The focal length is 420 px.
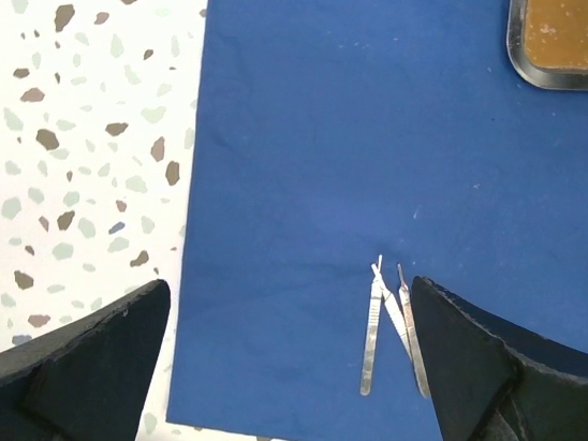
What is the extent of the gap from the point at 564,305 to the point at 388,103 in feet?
0.72

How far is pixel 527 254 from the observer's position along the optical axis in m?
0.33

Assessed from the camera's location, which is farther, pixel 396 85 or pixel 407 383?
pixel 407 383

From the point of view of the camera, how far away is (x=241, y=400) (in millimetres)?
371

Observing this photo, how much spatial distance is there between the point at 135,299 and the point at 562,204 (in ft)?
1.09

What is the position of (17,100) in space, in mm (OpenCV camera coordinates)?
(-235, -102, 362)

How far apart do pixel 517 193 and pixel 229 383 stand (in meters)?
0.29

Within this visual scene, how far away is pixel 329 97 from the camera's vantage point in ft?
1.09

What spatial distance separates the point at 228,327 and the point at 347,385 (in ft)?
0.38

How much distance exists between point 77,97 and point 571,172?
1.346 ft

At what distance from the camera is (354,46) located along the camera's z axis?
1.068ft

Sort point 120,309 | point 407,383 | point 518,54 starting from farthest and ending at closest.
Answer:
point 407,383 > point 518,54 > point 120,309

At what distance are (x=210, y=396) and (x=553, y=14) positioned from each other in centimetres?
42.0

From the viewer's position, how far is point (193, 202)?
1.159 ft

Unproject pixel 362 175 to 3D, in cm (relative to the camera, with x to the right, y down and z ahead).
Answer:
(5.5, -3.7, 33.6)

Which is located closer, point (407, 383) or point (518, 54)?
point (518, 54)

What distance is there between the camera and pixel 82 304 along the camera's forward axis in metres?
0.38

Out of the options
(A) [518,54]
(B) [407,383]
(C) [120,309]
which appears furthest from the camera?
(B) [407,383]

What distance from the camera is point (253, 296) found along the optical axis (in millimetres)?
358

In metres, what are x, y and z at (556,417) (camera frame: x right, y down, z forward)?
(0.040, 0.030, 0.062)

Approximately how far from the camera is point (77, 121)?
1.180 ft

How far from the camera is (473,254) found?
33.5 centimetres

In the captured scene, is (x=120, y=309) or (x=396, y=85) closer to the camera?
(x=120, y=309)
